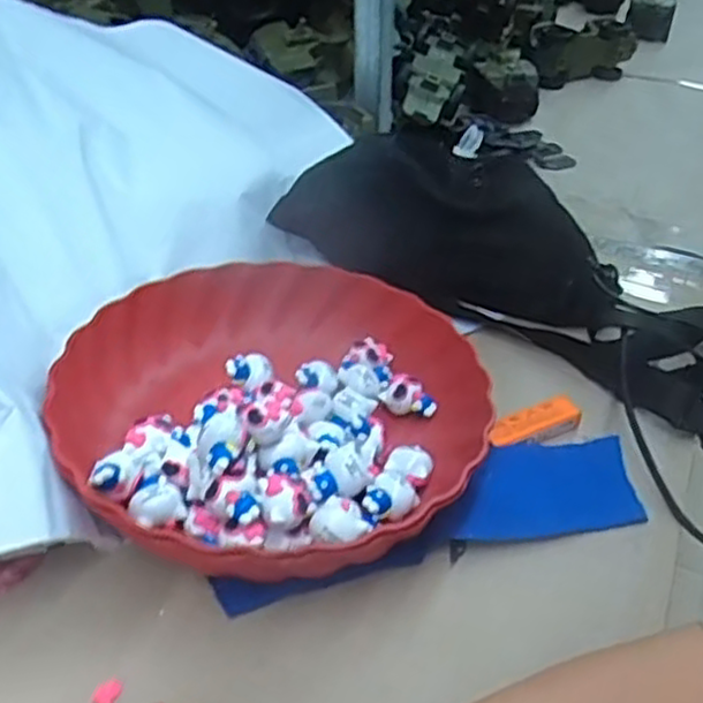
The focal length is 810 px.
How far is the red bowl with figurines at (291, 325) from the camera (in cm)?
48.3
